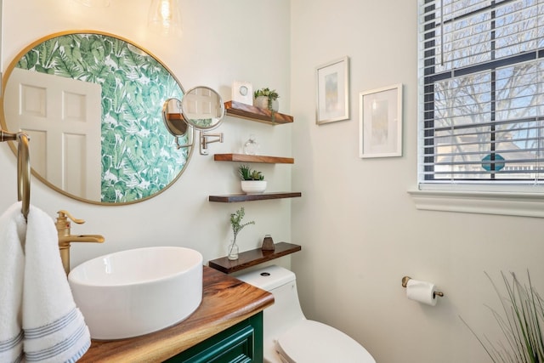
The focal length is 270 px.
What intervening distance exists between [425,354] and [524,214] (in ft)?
2.68

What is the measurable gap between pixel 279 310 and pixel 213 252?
483 mm

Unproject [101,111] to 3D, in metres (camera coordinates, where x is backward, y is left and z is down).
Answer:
(-1.07, 0.68, -0.28)

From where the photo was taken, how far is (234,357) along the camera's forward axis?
0.83m

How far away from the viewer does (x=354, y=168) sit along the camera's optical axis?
62.0 inches

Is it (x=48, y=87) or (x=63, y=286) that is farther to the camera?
(x=48, y=87)

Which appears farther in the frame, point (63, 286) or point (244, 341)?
point (244, 341)

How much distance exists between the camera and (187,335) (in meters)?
0.70

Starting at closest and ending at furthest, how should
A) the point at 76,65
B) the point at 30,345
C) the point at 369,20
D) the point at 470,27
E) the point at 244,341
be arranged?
the point at 30,345
the point at 244,341
the point at 76,65
the point at 470,27
the point at 369,20

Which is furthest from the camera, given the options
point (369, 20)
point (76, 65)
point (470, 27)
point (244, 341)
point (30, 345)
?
point (369, 20)

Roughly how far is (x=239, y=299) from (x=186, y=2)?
1406 millimetres

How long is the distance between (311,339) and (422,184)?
3.16 feet

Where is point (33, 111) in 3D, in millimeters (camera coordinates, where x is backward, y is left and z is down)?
(-924, 826, -241)

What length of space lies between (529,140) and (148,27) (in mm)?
1702

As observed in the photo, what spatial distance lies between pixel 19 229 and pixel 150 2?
113 centimetres

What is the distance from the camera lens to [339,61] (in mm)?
1617

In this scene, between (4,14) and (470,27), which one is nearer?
(4,14)

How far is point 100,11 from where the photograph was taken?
3.51 ft

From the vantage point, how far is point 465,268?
1.22 metres

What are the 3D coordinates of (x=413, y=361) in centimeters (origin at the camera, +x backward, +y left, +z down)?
(-137, -73, 92)

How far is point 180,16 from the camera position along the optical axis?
1210mm

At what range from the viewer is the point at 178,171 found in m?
1.29

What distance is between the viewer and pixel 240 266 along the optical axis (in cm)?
138
